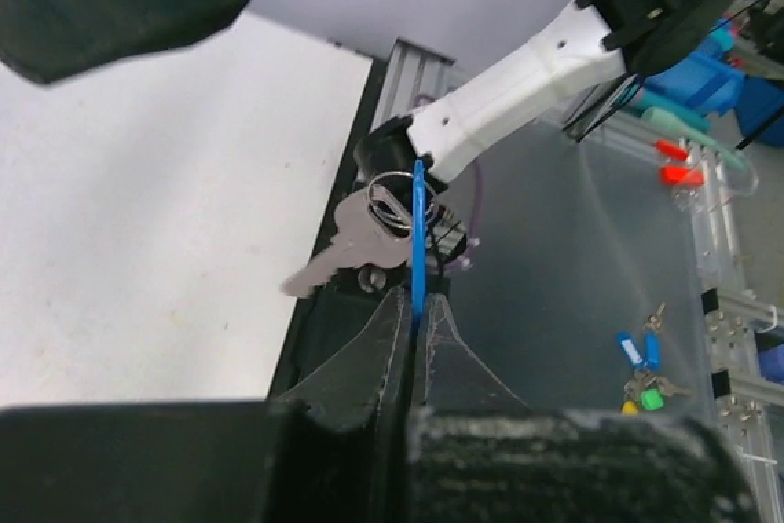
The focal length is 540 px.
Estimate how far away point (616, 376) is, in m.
0.644
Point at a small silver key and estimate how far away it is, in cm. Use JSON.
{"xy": [362, 241], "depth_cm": 52.8}
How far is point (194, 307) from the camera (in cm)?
51.6
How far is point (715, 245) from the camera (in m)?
0.804
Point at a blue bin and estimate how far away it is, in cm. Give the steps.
Location: (702, 83)
Edges: (685, 105), (709, 57)
Size in the image = √((709 − 685)² + (105 − 57)²) = 54 px
Actual size ≈ 9.5 cm
Depth = focal length × actual size ÷ size in the image = 540 × 9.5 ÷ 54 = 95.0 cm
